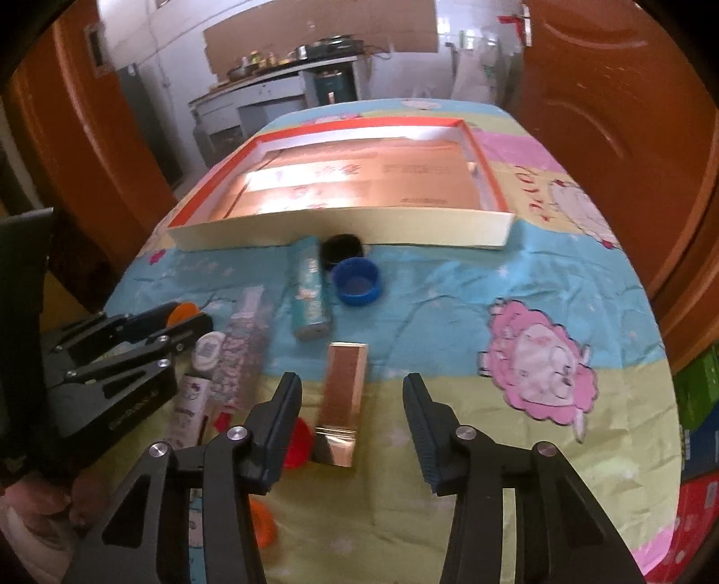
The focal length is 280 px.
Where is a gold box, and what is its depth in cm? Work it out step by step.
Location: (342, 395)
Edge pixels: (321, 400), (360, 406)
Apparent span = sqrt((360 - 321)**2 + (406 - 400)**2) = 39 px
Physical span ~ 1.7 cm
Distance = focal length * physical span / apparent span = 280 * 1.7 / 39 = 12.2 cm
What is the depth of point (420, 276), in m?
0.17
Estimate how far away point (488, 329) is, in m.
0.15
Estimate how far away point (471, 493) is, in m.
0.05
